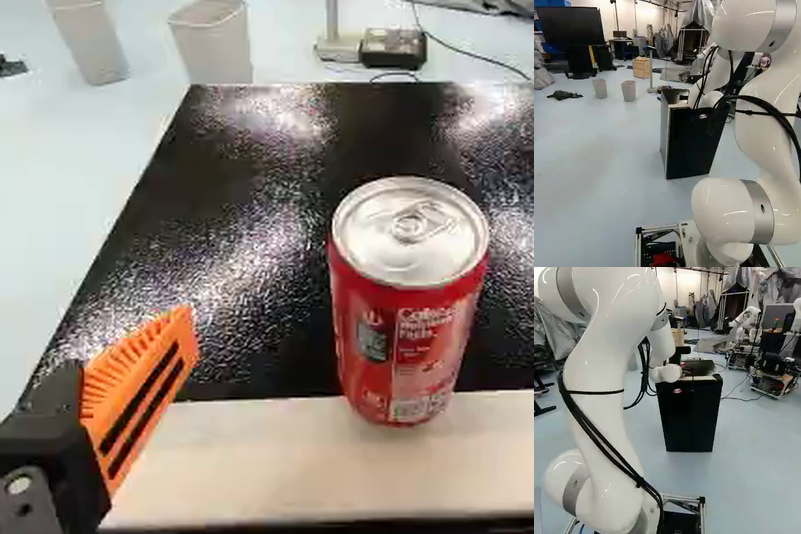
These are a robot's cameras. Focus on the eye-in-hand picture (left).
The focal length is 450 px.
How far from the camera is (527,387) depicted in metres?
0.21

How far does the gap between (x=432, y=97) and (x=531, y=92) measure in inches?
4.06

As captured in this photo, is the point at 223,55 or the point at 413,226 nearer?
the point at 413,226

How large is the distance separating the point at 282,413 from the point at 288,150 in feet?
0.75

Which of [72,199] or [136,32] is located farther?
[136,32]

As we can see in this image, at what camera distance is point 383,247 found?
0.491 ft

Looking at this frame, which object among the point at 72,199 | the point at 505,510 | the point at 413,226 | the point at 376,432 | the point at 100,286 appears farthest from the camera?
the point at 72,199

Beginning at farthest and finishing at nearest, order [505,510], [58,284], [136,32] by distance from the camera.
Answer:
[136,32], [58,284], [505,510]

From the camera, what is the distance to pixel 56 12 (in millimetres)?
2139

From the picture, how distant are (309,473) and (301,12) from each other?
3.27m

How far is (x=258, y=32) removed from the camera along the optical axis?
2.71 m

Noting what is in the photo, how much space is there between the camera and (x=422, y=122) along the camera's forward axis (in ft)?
1.26

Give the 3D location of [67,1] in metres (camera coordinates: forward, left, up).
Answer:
(2.194, 0.894, 1.226)

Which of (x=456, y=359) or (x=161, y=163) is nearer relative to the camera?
(x=456, y=359)

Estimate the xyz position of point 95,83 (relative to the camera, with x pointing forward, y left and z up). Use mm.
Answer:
(2379, 820, 915)

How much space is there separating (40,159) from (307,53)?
141.1 cm

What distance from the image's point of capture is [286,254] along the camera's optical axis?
0.30 m

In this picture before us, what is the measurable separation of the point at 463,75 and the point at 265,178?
2178 mm

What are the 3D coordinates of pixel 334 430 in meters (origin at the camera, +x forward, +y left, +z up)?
(0.218, -0.033, -0.077)

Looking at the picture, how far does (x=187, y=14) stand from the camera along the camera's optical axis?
6.396ft

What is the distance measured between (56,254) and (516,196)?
149.2cm

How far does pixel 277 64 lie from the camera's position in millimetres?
2368

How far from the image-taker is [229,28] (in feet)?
6.16
